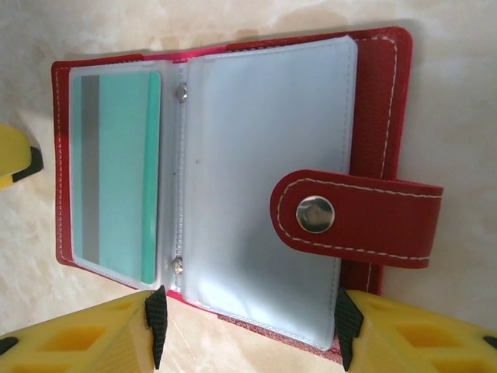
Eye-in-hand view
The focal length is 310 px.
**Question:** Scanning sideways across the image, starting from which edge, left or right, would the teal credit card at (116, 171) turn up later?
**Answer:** right

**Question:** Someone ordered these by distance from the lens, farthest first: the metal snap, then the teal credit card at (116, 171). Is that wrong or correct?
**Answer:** wrong

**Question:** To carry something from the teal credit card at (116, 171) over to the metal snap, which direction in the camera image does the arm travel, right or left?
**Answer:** right

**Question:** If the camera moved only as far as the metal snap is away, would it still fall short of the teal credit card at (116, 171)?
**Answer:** yes

